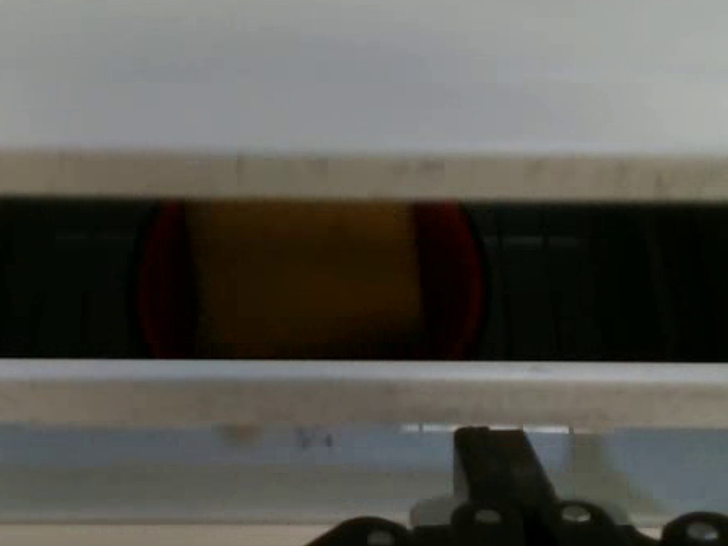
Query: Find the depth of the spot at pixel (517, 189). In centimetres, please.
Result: 20.9 centimetres
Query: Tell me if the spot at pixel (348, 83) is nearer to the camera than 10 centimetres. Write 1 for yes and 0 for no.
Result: 0
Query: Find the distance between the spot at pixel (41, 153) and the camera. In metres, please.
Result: 0.197 metres
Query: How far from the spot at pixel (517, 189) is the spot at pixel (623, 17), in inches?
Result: 1.8 inches
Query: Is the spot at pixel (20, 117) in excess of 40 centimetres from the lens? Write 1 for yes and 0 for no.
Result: 0
